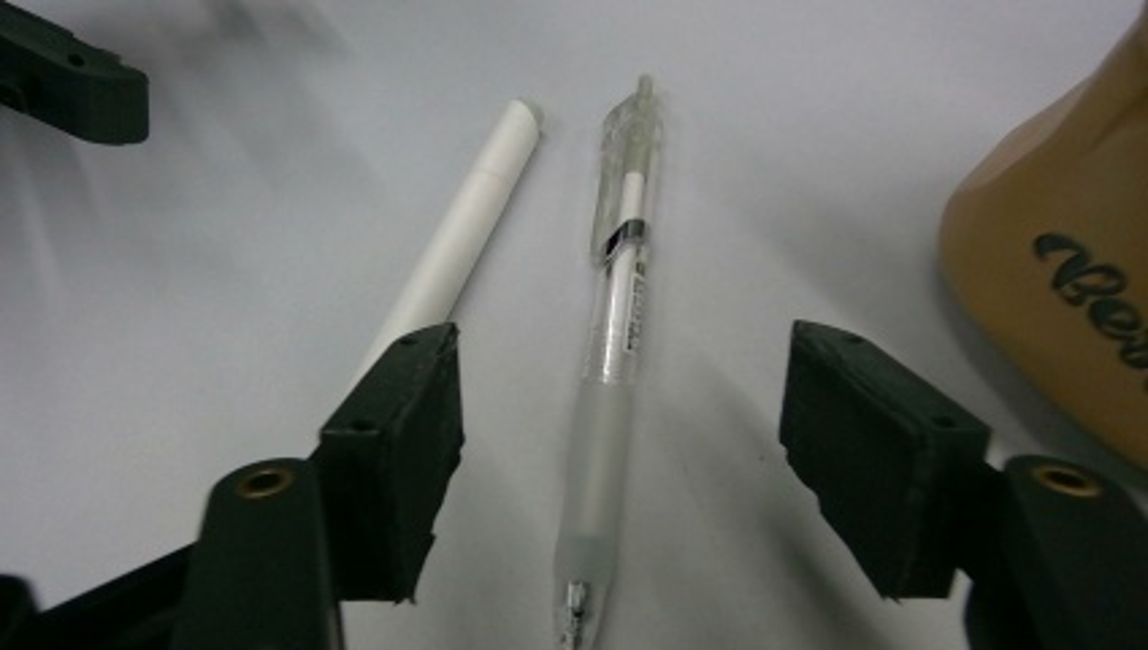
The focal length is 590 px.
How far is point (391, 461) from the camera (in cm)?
6.5
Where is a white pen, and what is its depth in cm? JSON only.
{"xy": [599, 442], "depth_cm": 12.5}
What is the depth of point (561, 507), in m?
0.12
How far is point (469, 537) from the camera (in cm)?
12.2
